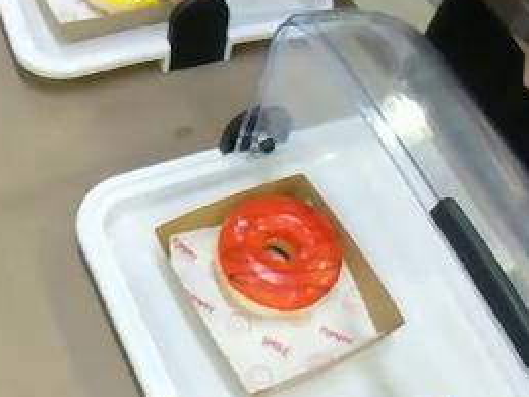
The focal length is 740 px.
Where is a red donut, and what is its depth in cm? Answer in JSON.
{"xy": [277, 245], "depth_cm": 53.5}
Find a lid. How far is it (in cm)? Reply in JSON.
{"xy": [344, 68], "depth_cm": 41.0}
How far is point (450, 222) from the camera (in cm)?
34.3
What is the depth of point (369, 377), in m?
0.512
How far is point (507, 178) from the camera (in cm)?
39.9
